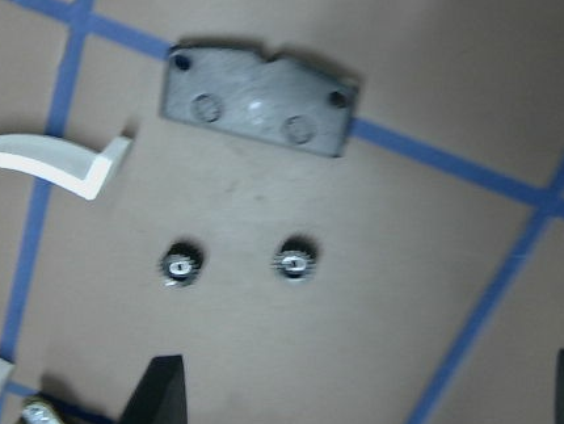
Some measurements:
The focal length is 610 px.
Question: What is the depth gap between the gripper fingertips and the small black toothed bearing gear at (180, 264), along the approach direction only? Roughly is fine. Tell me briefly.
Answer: 189mm more.

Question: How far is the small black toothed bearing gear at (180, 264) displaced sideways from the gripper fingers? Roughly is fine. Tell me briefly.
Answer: Looks like 93mm to the left.

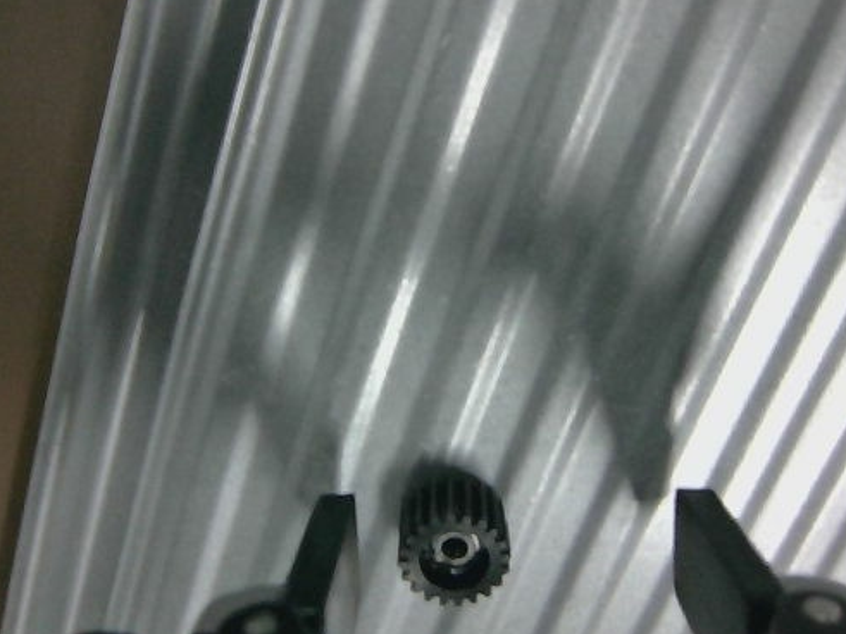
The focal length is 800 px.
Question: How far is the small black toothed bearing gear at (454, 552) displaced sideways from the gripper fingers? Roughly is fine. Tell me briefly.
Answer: Looks like 12mm to the left.

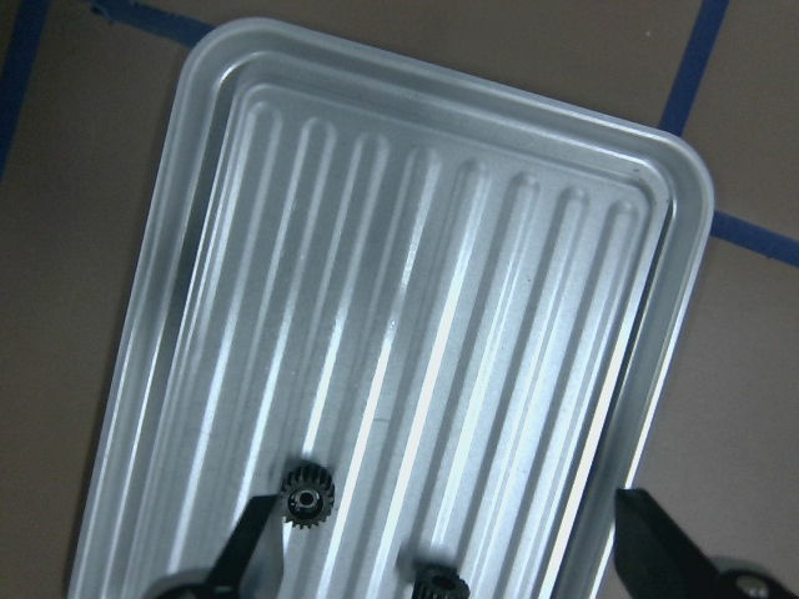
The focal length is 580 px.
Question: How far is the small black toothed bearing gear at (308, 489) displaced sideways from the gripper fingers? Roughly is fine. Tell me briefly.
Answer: Looks like 48mm to the left.

